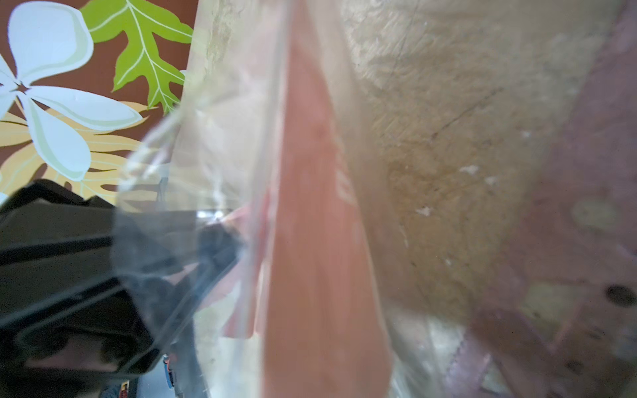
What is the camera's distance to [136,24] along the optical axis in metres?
0.363

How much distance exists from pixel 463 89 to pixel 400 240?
5.7 centimetres

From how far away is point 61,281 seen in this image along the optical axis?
0.064 metres

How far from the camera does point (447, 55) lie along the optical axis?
83mm

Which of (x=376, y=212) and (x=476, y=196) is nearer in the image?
(x=476, y=196)

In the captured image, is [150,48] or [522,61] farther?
[150,48]

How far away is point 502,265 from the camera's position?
6.9 cm

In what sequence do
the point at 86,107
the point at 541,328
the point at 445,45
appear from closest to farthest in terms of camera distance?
the point at 541,328 < the point at 445,45 < the point at 86,107

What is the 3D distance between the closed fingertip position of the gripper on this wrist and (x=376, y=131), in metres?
0.084

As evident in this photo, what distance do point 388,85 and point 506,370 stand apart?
10.4 cm

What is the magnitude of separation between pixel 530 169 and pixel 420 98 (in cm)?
4.3

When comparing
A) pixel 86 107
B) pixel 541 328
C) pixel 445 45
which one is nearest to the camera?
pixel 541 328

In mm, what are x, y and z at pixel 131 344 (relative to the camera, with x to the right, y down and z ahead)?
(-76, 56, 91)

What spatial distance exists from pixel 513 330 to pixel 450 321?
0.056ft

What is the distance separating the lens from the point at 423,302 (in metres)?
0.085

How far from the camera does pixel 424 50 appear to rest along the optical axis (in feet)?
0.293

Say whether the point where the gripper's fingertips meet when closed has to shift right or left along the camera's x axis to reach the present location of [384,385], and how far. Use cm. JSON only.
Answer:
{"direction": "right", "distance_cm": 2.6}

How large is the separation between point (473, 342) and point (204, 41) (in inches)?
15.80

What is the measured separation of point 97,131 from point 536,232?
0.581 metres

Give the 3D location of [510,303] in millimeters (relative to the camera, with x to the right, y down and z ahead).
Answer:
(58, 30, 67)

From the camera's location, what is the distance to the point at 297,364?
2.92 inches

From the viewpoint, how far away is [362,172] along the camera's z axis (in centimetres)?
10.8

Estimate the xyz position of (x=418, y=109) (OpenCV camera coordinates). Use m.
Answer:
(0.041, -0.033, 0.090)

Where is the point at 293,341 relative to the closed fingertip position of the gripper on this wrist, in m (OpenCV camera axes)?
(-0.009, -0.005, -0.018)

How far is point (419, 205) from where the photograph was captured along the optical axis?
88 mm

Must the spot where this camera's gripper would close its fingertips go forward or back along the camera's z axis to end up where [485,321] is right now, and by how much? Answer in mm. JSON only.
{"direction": "back", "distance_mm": 24}

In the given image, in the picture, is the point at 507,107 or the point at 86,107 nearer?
the point at 507,107
